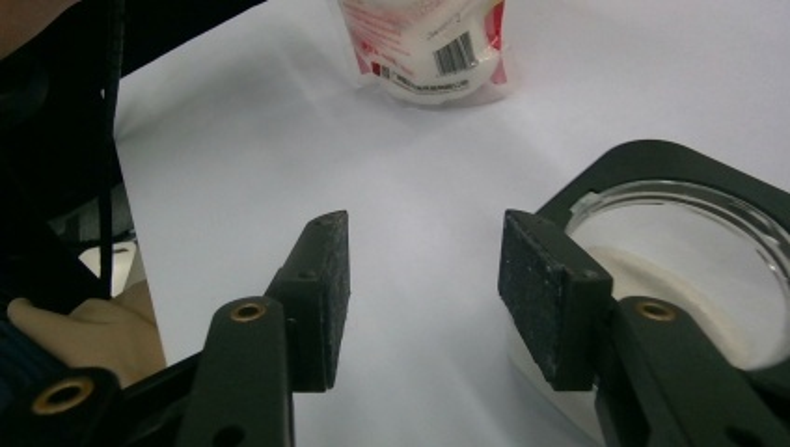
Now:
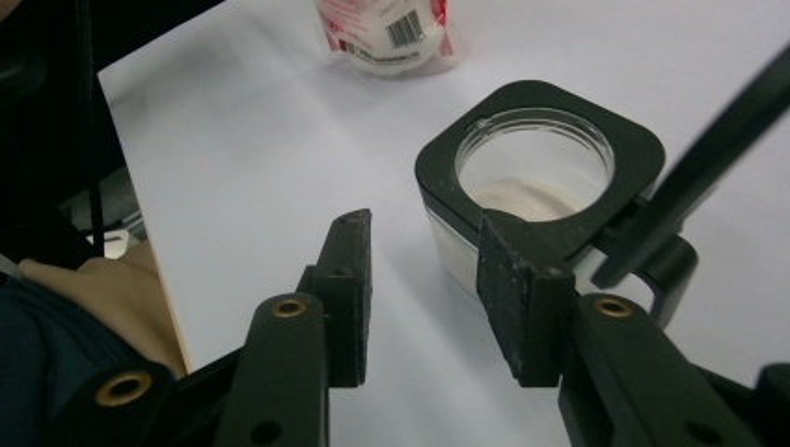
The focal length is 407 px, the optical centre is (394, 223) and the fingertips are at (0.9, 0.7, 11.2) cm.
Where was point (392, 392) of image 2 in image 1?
out of view
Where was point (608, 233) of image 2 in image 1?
out of view
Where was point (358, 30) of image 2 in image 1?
[397, 54]
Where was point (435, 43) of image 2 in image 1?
[487, 71]
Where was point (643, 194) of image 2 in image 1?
out of view
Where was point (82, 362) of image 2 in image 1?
out of view
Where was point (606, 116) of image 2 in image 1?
[783, 200]
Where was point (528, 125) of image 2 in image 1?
[650, 200]
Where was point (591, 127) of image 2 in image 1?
[755, 212]
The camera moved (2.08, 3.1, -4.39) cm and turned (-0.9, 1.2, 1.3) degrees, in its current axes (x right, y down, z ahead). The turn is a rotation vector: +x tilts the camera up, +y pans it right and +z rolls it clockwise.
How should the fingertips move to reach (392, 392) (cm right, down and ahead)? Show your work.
Match in image 1: out of view, so can't triangulate
Depth by eye ≈ 19.7 cm
Right of the camera = (x - centre x) * depth / focal length = (392 - 394) * 19.7 / 407 = -0.1 cm
Down from the camera = (y - centre y) * depth / focal length = (392 - 223) * 19.7 / 407 = 8.2 cm
Offset = (right, down, depth) - fingertips = (-0.1, 8.2, 19.7) - (0.9, 0.7, 11.2) = (-1.0, 7.5, 8.5) cm
Would closing now pinch that exact spot? no
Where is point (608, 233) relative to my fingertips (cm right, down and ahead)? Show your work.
Match in image 1: out of view, so can't triangulate
Depth by eye ≈ 13.1 cm
Right of the camera = (x - centre x) * depth / focal length = (608 - 394) * 13.1 / 407 = 6.9 cm
Down from the camera = (y - centre y) * depth / focal length = (233 - 223) * 13.1 / 407 = 0.3 cm
Offset = (right, down, depth) - fingertips = (6.9, 0.3, 13.1) - (0.9, 0.7, 11.2) = (6.0, -0.4, 1.9) cm
Would closing now pinch that exact spot? no
